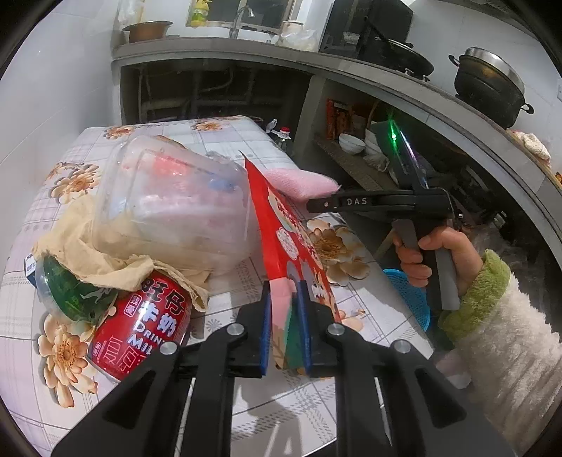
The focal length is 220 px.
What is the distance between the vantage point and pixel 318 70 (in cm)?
79.0

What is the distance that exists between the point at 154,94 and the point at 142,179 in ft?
4.884

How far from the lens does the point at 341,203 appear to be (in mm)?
214

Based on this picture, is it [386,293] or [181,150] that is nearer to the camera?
[181,150]

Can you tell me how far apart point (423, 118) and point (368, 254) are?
0.497 metres

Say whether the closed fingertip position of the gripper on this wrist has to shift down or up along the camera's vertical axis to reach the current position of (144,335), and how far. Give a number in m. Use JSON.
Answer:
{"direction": "down", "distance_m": 0.028}

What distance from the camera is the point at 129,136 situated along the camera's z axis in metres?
0.420

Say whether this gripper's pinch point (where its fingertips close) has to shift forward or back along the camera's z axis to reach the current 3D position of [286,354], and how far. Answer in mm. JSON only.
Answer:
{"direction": "back", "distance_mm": 35}

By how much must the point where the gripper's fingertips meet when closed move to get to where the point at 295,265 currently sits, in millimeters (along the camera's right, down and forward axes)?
(10, -16, 10)

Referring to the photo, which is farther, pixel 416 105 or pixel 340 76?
pixel 340 76

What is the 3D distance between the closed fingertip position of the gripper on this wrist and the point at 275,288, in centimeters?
1.8

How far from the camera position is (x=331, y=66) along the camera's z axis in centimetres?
66.9

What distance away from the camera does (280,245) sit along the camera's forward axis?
0.136m

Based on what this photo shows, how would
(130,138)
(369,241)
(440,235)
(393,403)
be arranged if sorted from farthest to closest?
(369,241) > (130,138) > (440,235) > (393,403)

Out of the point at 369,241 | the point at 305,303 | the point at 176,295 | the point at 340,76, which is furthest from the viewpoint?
the point at 369,241

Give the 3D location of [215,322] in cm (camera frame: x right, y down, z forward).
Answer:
(-6.2, 8.0, 18.5)

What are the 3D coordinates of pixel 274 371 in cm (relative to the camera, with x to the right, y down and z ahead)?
(-0.6, 11.8, 16.5)

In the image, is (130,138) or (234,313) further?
(130,138)

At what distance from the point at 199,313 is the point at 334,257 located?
0.176 m

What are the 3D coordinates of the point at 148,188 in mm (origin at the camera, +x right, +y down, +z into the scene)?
(-101, -36, 138)

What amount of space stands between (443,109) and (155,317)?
670mm

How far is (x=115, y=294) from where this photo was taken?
4.66 inches

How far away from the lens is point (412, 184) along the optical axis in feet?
0.566

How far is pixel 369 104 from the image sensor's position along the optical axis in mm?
945

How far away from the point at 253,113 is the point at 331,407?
5.045 feet

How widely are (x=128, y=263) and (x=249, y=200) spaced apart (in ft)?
0.394

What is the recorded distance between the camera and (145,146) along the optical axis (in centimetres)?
12.4
